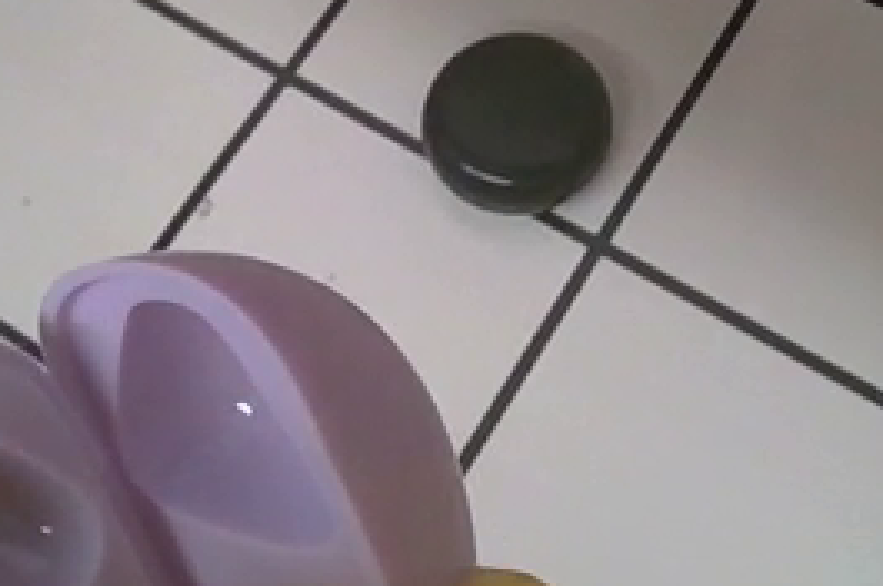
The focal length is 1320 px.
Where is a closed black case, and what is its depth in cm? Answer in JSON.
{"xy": [514, 118], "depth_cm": 33.6}
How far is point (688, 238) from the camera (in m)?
0.337
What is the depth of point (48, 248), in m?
0.357
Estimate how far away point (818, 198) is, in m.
0.337
